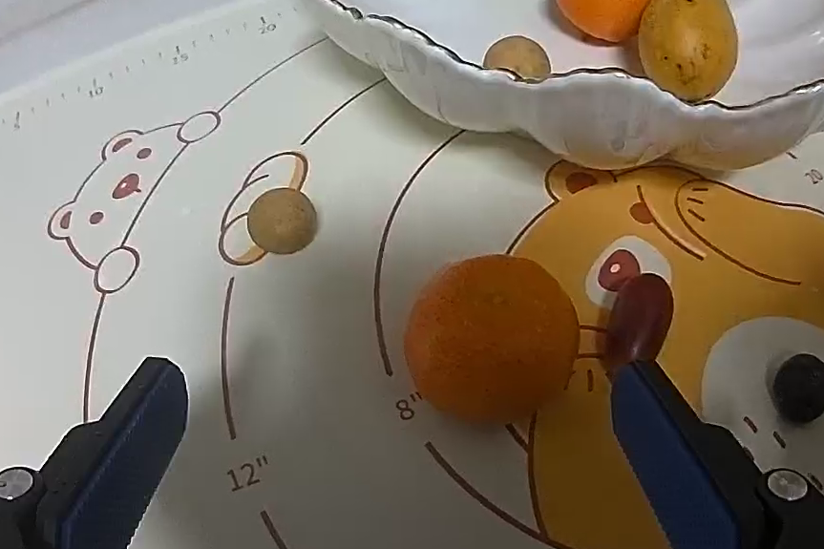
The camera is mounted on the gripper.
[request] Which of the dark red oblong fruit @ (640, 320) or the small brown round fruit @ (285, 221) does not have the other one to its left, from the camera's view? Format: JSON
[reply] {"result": "the small brown round fruit"}
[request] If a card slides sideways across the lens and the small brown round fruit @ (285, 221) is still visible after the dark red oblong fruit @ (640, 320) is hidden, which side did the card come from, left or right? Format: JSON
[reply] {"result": "right"}
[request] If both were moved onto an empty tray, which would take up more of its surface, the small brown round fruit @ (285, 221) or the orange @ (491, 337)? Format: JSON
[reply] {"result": "the orange"}
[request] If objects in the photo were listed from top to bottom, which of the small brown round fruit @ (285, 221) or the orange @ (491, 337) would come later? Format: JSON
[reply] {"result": "the orange"}
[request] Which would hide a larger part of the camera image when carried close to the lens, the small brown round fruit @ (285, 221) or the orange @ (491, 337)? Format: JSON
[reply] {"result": "the orange"}
